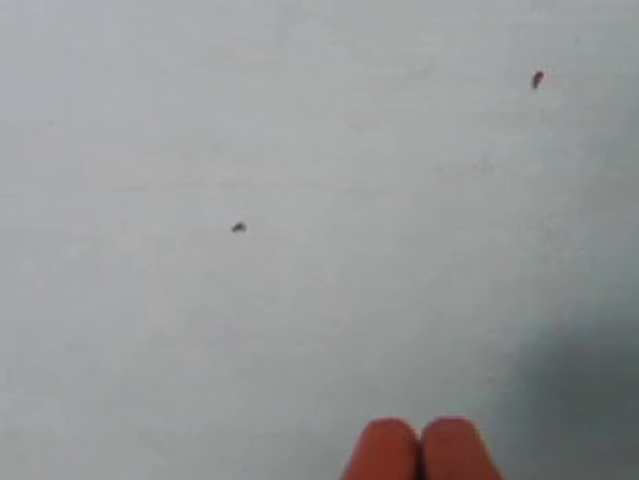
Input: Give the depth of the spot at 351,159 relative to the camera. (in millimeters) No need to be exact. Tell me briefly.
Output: It's about 168 mm away.
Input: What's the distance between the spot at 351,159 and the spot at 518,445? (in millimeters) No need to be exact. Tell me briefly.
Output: Around 72 mm, point to point.
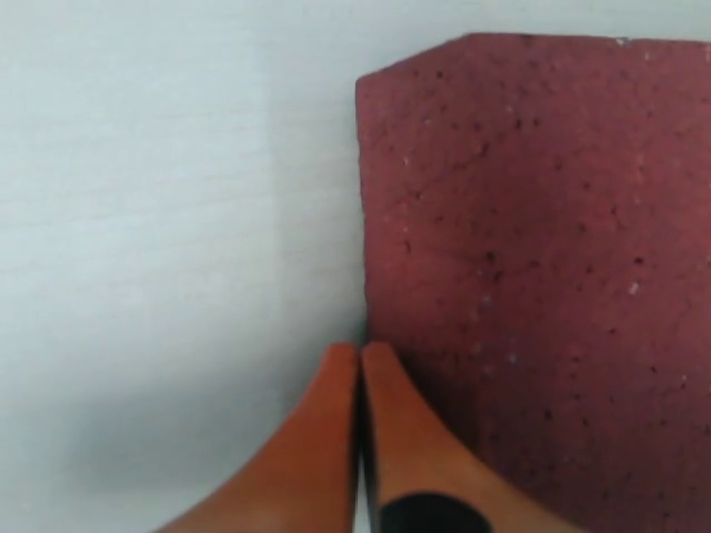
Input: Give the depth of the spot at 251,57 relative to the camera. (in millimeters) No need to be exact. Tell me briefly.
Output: It's about 122 mm away.
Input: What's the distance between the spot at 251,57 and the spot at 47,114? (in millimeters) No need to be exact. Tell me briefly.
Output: Around 43 mm, point to point.
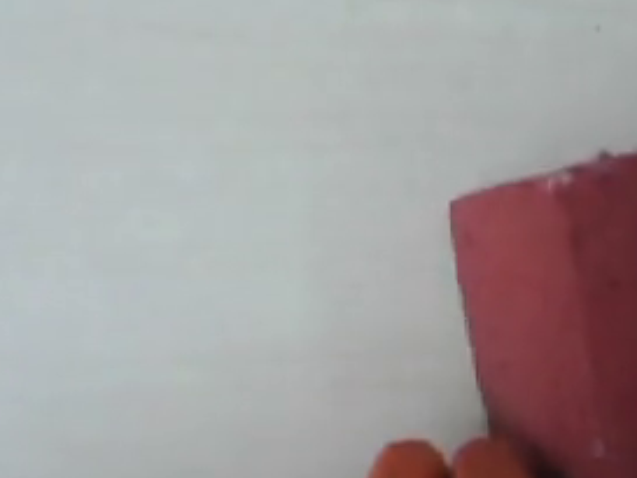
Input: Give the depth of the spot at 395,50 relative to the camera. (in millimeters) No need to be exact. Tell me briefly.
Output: It's about 147 mm away.
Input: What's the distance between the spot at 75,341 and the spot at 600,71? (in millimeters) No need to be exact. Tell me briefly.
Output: Around 75 mm, point to point.
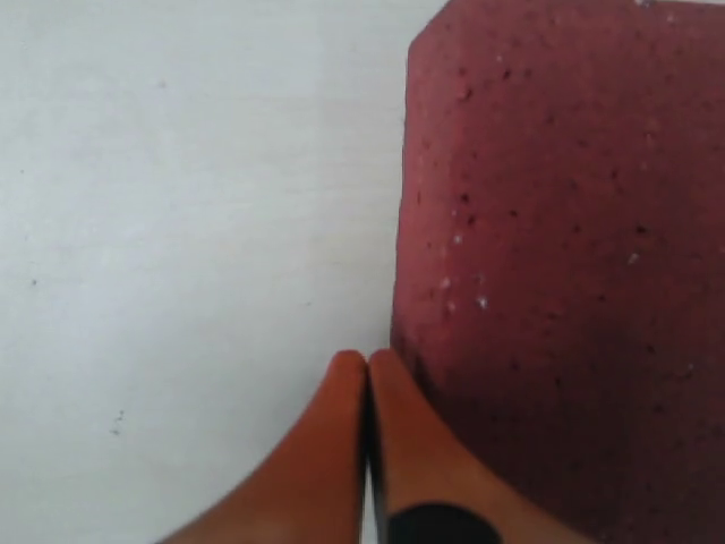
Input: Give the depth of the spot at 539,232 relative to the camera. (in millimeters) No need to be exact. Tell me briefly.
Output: It's about 101 mm away.
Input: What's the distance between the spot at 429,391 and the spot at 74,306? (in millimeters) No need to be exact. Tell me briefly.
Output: Around 91 mm, point to point.
